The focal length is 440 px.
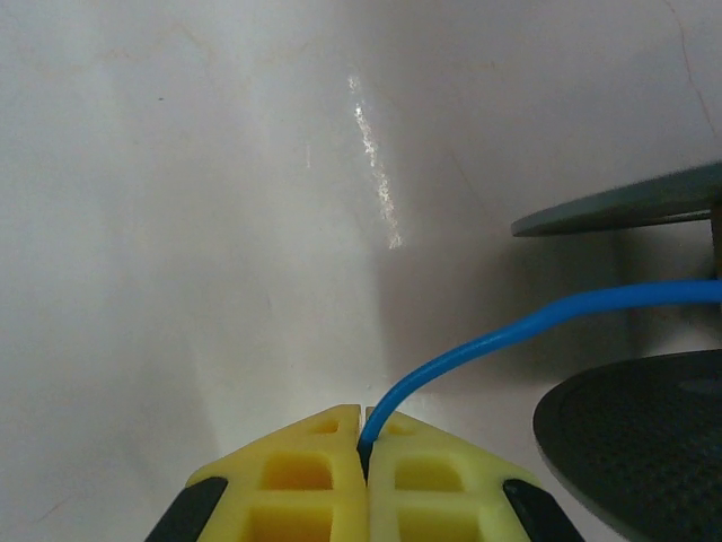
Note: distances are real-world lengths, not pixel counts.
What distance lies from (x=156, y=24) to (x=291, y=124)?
0.05 m

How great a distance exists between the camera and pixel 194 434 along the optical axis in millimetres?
129

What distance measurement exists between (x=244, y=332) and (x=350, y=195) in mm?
57

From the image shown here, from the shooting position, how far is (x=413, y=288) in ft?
0.53

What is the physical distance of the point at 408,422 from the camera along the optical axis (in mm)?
82

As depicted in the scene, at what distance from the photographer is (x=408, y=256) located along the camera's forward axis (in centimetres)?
16.0

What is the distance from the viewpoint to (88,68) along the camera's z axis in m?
0.12

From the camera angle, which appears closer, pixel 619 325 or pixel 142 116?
pixel 142 116

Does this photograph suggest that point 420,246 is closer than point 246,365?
No

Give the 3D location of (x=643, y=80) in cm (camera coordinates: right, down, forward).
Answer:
(13.9, -9.3, 21.5)

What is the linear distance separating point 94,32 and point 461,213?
131mm

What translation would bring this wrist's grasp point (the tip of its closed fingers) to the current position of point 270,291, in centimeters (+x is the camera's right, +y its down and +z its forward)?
(-2.9, -2.7, 4.6)

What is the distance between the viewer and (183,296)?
0.427 ft

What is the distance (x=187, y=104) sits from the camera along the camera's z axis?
0.436 ft

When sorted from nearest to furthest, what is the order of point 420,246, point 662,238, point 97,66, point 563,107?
point 97,66, point 420,246, point 563,107, point 662,238

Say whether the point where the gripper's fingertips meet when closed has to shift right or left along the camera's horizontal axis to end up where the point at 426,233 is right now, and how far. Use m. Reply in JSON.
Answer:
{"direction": "right", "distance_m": 0.024}

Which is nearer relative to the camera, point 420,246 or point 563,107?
point 420,246

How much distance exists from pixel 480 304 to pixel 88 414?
133 mm

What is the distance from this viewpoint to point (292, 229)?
0.14m

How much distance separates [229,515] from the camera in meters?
0.06

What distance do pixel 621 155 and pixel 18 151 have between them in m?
0.23

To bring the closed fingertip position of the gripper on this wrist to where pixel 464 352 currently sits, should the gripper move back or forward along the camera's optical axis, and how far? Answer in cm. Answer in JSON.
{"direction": "back", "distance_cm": 2.5}

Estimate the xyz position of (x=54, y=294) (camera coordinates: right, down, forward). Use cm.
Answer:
(-8.1, 0.6, 11.8)

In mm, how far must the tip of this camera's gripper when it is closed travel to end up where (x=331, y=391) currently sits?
54

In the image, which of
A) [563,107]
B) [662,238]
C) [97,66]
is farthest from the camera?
[662,238]

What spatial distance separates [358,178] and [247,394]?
0.08m

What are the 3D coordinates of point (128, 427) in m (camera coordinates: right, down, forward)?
(-0.065, 0.044, 0.123)
